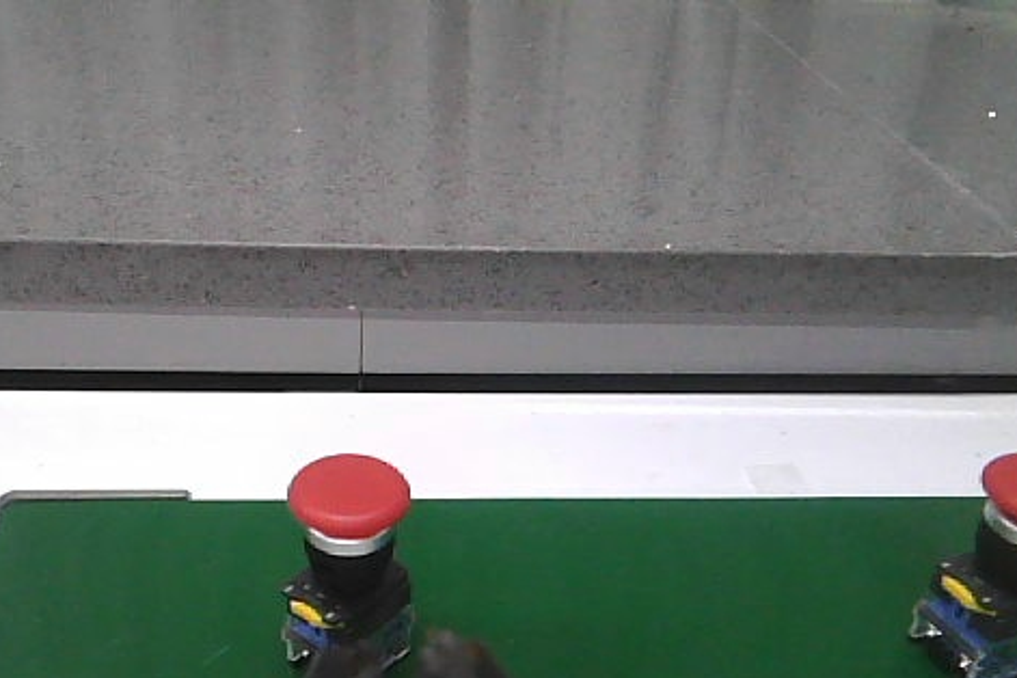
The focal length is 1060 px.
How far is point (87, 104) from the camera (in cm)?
76.2
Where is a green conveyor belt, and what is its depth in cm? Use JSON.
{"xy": [711, 646], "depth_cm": 37.8}
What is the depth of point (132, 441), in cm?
59.2
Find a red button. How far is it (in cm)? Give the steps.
Position in the image: (346, 495)
Edge pixels: (288, 496), (409, 496)
Size in pixels = 409 - 288 = 121 px
True size ≈ 3.8 cm
Distance = focal length * true size / size in pixels = 1060 * 3.8 / 121 = 33.3 cm
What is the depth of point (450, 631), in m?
0.381
